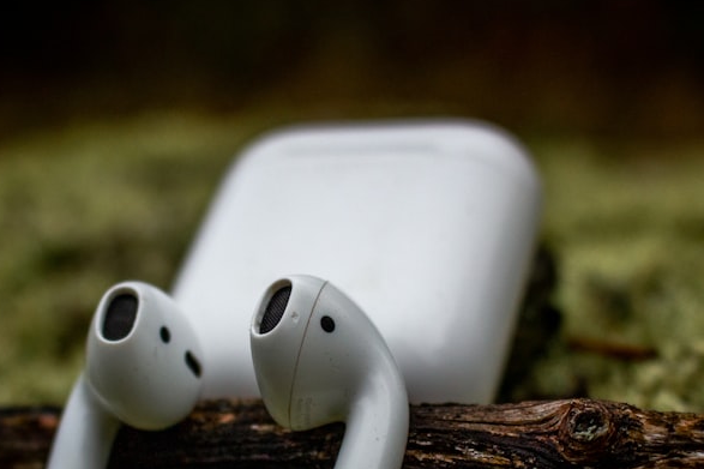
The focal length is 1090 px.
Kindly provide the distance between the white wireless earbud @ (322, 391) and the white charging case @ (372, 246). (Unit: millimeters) 29 mm.
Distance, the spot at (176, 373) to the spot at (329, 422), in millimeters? 18 mm.
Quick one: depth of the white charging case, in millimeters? 140 mm.
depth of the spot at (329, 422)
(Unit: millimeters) 123 mm.
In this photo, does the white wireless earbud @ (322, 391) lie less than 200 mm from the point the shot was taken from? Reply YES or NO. YES.
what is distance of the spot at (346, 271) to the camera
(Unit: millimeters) 137 mm.
